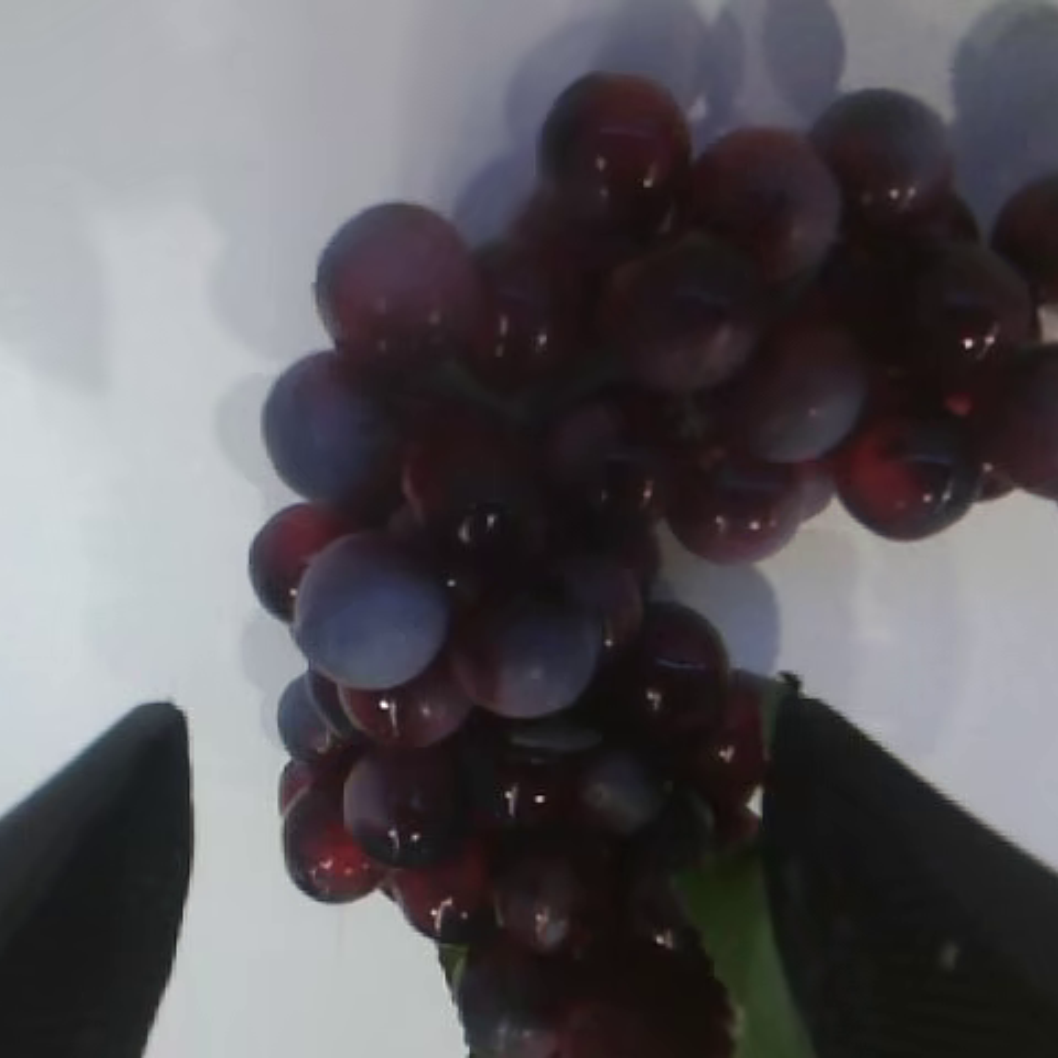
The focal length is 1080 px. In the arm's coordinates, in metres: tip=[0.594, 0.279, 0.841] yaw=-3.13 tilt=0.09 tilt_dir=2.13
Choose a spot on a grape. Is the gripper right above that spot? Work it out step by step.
Grape: at (373, 611)
Spot straight below the gripper: (475, 719)
Error right in the image ≈ -0.012 m
Error up in the image ≈ 0.017 m
Image right, in the arm's axes = (cos(yaw), sin(yaw)) = (cos(-3.13), sin(-3.13)) = (-1.000, -0.012)
Image up, in the arm's axes = (-sin(yaw), cos(yaw)) = (0.012, -1.000)
Move = error right × image right + error up × image up = -0.012 × (-1.000, -0.012) + 0.017 × (0.012, -1.000) = (0.012, -0.017) m
Goal = tip + move = (0.594, 0.279) + (0.012, -0.017) = (0.606, 0.262) m
Distance to move = √(0.012² + (-0.017)²) = 0.021 m
Lined up (within 0.02 m)? 0.021 ≥ 0.02, so no
